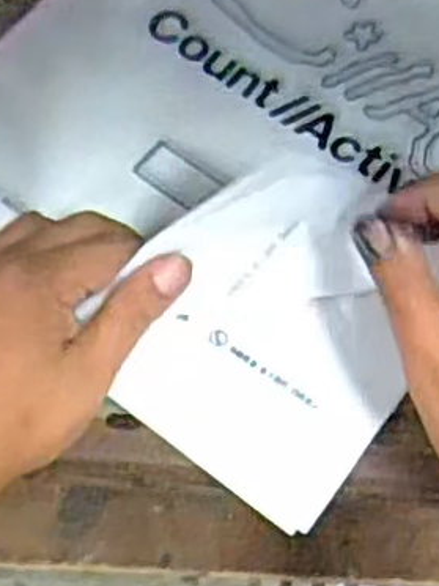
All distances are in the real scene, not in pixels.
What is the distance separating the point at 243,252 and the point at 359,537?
400mm

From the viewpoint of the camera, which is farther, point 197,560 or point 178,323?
point 197,560

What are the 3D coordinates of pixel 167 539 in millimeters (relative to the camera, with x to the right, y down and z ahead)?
(-40, 188, 745)

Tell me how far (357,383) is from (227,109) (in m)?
0.160

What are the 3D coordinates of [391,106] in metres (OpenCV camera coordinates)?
(0.089, -0.096, 0.530)

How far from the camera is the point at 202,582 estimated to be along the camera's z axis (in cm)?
74.6

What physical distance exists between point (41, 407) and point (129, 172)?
0.155 m

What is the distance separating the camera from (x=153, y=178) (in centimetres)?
49.9

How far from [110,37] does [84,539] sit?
0.378 m

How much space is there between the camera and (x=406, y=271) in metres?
0.379

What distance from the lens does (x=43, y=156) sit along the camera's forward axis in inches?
19.86

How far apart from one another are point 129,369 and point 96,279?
0.146 feet

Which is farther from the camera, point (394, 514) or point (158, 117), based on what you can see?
point (394, 514)

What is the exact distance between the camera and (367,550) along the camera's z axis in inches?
30.17

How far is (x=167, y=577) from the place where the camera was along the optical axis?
2.437 ft

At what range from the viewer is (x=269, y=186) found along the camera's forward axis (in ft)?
1.414

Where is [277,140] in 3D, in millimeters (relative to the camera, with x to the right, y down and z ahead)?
(29, -76, 514)

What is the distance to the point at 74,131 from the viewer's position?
0.513 metres

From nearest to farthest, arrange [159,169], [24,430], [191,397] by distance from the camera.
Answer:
[24,430] → [191,397] → [159,169]

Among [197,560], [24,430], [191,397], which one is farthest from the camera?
[197,560]

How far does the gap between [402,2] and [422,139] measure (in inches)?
3.59

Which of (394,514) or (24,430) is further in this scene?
(394,514)

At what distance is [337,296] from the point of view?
0.468 meters
